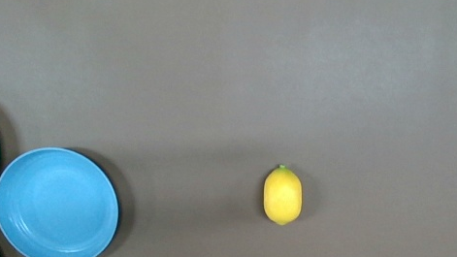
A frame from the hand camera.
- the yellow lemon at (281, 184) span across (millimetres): 55
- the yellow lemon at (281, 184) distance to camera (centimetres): 56.0
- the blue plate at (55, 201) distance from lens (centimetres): 60.9
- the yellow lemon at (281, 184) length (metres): 0.091
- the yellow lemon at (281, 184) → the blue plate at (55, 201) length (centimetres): 37.5
